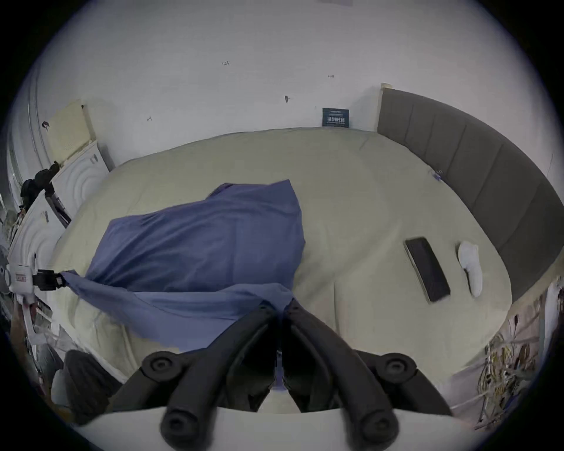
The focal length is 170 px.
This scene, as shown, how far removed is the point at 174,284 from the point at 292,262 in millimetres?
214

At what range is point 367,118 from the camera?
874 millimetres

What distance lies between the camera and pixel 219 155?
2.132 feet

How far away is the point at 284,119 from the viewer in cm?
91.0

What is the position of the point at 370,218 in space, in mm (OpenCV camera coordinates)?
(199, -17, 342)

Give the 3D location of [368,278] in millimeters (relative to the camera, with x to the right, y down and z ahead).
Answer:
(148, 90, 254)

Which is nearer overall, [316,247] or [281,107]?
[316,247]

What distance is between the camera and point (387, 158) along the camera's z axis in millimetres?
526

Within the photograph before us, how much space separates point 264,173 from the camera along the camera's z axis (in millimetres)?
496

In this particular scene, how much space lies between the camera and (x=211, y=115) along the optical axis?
0.85 meters

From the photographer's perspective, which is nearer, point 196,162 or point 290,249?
point 290,249

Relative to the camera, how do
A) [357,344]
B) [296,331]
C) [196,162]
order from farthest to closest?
[196,162] → [357,344] → [296,331]

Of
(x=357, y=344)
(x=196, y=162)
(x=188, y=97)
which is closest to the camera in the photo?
(x=357, y=344)

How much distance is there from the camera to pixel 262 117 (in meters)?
0.90

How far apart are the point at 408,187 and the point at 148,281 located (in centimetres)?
69.2

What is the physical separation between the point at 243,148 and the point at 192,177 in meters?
0.28

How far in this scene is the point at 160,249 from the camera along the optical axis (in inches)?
12.02

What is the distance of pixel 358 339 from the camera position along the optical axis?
0.627 ft

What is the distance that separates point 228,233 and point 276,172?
259mm

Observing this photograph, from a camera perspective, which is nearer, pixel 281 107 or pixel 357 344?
pixel 357 344

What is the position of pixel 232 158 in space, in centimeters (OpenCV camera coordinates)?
(-19.4, -26.8, 60.8)

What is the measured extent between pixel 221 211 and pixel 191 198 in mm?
144

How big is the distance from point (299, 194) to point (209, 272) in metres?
0.27
